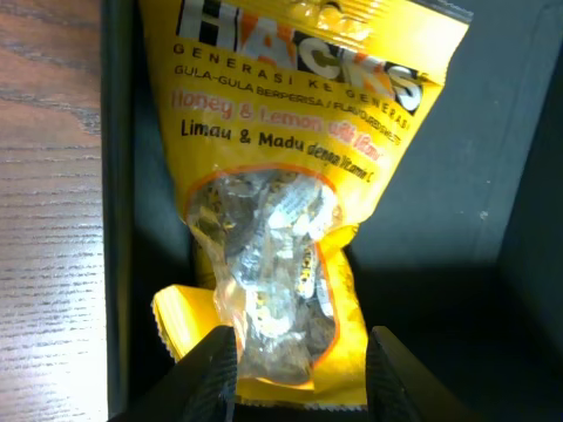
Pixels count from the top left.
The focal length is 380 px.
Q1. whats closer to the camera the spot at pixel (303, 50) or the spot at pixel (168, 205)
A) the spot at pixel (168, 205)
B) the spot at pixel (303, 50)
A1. B) the spot at pixel (303, 50)

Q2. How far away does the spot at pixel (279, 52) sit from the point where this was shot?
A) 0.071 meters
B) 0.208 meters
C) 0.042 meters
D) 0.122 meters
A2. D) 0.122 meters

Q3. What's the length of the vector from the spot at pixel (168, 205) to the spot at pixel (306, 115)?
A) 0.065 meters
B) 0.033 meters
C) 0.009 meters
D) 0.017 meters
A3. A) 0.065 meters

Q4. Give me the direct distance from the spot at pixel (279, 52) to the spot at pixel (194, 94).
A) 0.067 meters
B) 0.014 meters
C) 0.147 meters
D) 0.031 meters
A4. D) 0.031 meters

